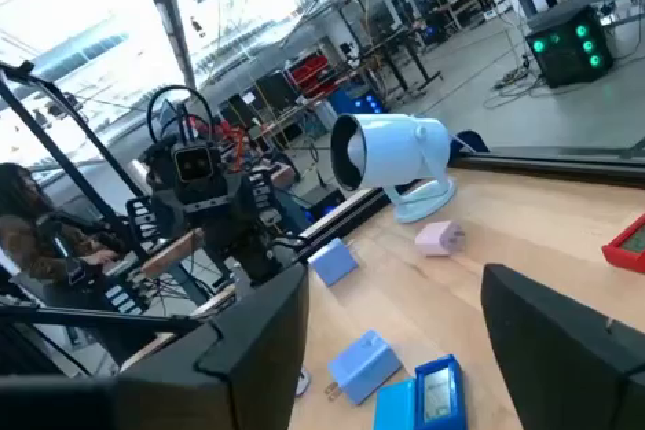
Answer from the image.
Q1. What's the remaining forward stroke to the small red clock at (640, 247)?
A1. Roughly 20.9 cm.

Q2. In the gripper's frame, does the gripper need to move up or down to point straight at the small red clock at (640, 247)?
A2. Down.

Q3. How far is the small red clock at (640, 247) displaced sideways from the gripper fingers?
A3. Right 20.2 cm.

